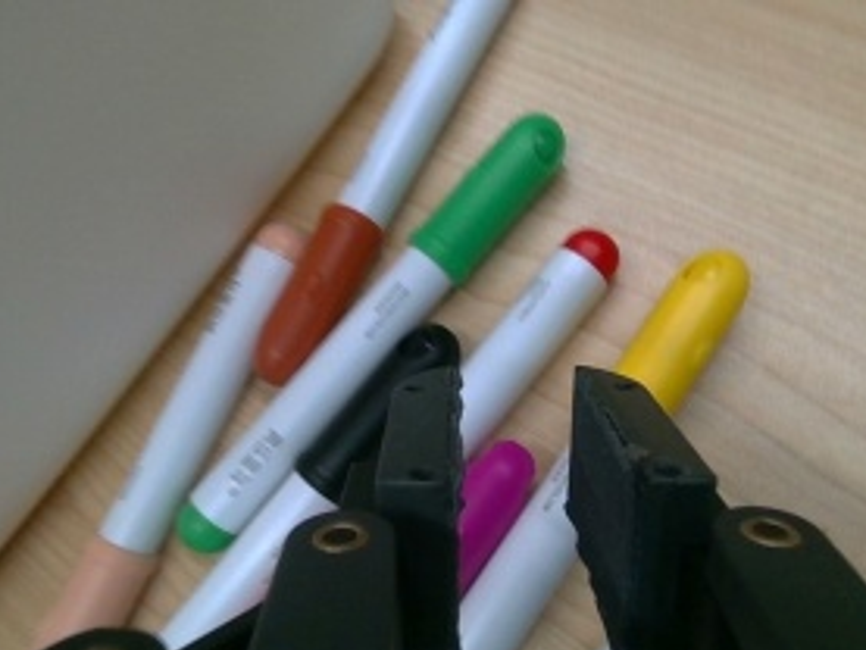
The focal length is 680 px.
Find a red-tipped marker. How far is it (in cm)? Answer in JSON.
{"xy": [539, 323], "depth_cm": 15.4}
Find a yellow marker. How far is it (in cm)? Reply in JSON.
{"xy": [683, 323], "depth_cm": 14.6}
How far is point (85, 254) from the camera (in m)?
0.136
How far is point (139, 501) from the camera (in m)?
0.161
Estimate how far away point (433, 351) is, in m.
0.157
